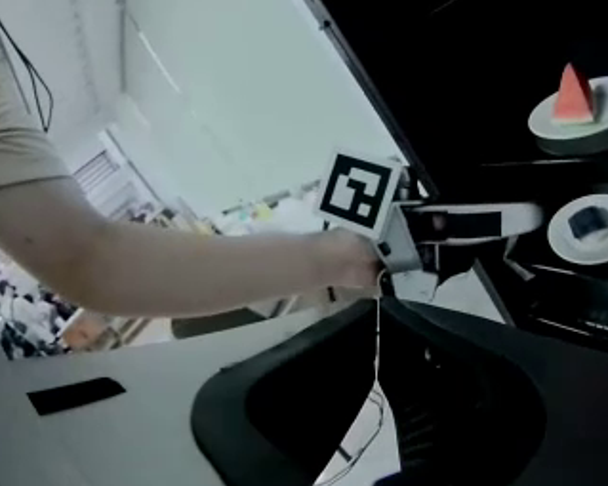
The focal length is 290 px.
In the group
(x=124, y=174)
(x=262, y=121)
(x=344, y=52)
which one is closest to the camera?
(x=344, y=52)

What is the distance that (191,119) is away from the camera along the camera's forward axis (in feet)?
7.49

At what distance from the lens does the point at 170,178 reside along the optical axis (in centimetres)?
412.9

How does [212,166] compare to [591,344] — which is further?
[212,166]

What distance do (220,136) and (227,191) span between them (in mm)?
807

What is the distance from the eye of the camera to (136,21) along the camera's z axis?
1.81m

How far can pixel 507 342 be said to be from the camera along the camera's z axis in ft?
0.22

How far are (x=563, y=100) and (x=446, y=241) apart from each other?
0.769 ft

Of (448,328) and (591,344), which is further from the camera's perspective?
(591,344)

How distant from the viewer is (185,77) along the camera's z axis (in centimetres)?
186.6

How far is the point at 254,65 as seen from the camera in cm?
130.2

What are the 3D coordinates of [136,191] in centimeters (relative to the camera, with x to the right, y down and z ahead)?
(-303.4, -78.0, 501.6)

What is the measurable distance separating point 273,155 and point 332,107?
28.67 inches

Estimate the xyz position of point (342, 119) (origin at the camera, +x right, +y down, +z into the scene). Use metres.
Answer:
(0.157, -0.546, 1.191)

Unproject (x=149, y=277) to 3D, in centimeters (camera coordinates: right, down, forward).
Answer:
(-13.3, 3.3, 25.3)

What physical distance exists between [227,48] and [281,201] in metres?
1.17

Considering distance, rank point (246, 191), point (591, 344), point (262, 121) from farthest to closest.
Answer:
point (246, 191), point (262, 121), point (591, 344)

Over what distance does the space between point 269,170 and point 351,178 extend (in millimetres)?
1879

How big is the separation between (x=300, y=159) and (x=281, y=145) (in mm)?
151

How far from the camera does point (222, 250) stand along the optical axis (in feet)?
0.85

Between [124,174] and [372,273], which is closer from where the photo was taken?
[372,273]

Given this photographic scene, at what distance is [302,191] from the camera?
1.95m

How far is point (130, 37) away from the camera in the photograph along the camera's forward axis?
2072 millimetres
